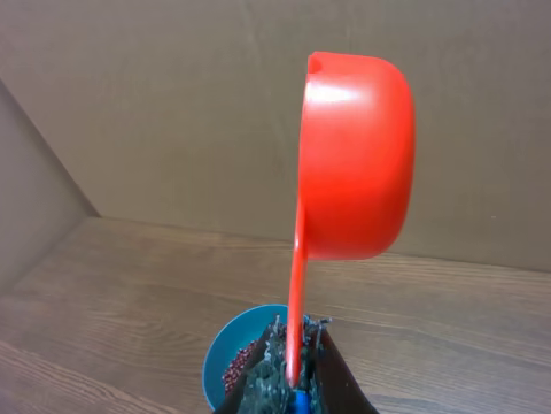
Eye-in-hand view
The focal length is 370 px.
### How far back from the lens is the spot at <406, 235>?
65.8cm.

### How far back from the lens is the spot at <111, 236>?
103.0cm.

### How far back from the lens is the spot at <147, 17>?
58.9cm.

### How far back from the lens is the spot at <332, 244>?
10.0cm.

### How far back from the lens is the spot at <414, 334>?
57.3cm.

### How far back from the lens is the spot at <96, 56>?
69.0cm.

